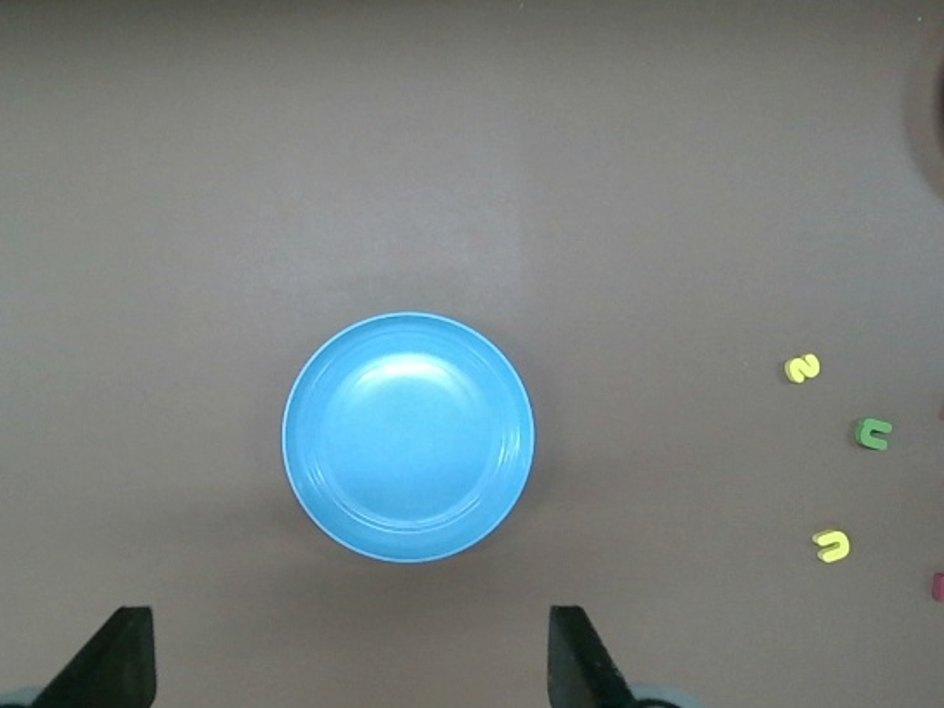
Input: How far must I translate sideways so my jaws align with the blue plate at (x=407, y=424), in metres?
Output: I'd say 0.020 metres to the right.
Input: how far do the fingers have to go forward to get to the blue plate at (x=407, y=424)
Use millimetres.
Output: I'd say 378 millimetres.
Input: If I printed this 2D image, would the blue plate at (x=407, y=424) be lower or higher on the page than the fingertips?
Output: In the 2D image, the blue plate at (x=407, y=424) appears higher than the fingertips.
